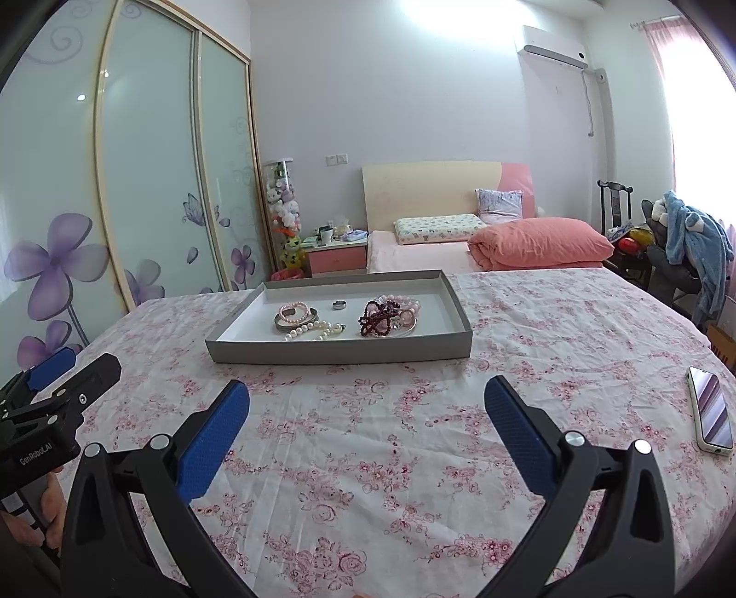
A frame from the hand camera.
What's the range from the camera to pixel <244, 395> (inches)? 3.9 inches
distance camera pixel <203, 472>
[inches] 2.5 inches
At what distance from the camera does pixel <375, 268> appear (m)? 1.551 metres
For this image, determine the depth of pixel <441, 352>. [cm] 29.8 centimetres
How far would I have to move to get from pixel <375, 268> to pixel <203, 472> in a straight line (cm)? 150.7 centimetres
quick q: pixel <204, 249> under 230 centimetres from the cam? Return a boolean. true
